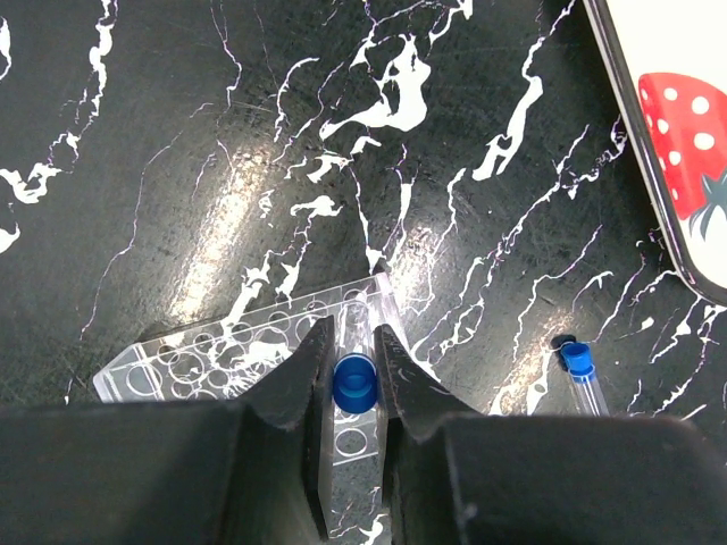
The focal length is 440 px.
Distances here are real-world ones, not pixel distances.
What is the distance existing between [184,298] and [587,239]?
0.20 m

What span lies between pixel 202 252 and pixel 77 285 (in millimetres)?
62

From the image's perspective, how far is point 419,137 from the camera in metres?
0.20

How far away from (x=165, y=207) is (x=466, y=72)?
0.491 feet

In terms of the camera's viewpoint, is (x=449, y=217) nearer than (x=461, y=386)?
Yes

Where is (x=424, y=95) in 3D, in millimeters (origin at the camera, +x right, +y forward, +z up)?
(27, 198, 81)

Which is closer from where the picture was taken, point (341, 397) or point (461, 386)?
point (341, 397)

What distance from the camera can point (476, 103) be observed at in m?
0.20

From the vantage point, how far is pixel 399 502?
0.285 feet

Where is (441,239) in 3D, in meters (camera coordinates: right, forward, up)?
(0.037, 0.214, 0.018)

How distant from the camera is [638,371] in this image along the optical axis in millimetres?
238

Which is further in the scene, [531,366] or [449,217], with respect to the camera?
[531,366]

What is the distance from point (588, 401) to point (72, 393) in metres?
0.27

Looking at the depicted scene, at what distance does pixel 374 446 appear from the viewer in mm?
236

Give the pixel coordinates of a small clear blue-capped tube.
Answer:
[354,384]

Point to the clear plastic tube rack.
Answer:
(227, 352)

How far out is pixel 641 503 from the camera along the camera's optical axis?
0.03 m

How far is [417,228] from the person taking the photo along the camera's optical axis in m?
0.21

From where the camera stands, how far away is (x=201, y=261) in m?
0.21
